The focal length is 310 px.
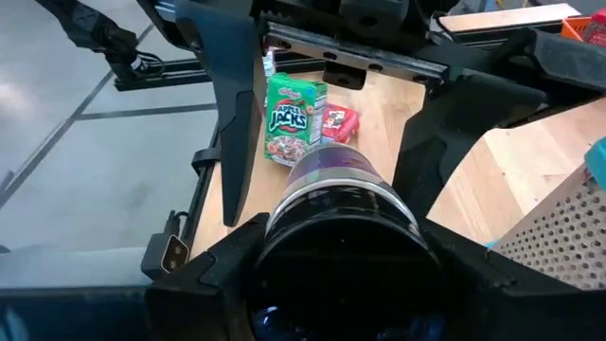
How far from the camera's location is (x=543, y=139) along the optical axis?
0.447 m

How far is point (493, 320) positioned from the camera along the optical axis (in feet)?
0.197

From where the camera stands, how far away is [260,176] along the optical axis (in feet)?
1.524

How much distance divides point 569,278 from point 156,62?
0.772 meters

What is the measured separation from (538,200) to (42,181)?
2.277 metres

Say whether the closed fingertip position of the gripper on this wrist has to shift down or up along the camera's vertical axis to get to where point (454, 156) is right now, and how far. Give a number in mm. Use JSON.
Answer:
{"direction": "up", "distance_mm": 25}

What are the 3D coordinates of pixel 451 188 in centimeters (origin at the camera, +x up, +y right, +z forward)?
(-2.2, 19.7, 40.9)

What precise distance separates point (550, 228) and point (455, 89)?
194mm

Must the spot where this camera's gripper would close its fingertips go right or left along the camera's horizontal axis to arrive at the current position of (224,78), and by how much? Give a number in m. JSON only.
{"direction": "left", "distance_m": 0.040}

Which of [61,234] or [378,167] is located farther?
[61,234]

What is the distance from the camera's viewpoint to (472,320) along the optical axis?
0.066 m

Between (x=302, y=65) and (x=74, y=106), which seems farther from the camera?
(x=74, y=106)

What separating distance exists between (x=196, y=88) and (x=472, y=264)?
242.7cm

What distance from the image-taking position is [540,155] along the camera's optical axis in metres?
0.428

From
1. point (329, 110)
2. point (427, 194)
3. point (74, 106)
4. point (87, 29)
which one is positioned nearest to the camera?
point (427, 194)

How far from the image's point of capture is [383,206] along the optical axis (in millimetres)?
72

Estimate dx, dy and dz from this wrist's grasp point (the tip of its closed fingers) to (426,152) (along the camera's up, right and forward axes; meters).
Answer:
(0.026, 0.037, 0.009)

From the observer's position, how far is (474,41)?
0.620 m

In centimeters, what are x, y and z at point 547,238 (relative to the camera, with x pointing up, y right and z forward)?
(-5.1, 19.0, 23.6)

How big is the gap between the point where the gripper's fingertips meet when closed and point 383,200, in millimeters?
36

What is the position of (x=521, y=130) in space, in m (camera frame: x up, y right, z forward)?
(0.065, 0.332, 0.465)

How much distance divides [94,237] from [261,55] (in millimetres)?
1691

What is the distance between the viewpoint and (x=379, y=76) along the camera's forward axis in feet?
1.977

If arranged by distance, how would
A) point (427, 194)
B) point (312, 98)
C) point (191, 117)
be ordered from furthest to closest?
1. point (191, 117)
2. point (312, 98)
3. point (427, 194)

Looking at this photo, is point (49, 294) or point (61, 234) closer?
point (49, 294)

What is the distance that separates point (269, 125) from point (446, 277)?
0.385 metres

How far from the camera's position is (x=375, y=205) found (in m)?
0.071
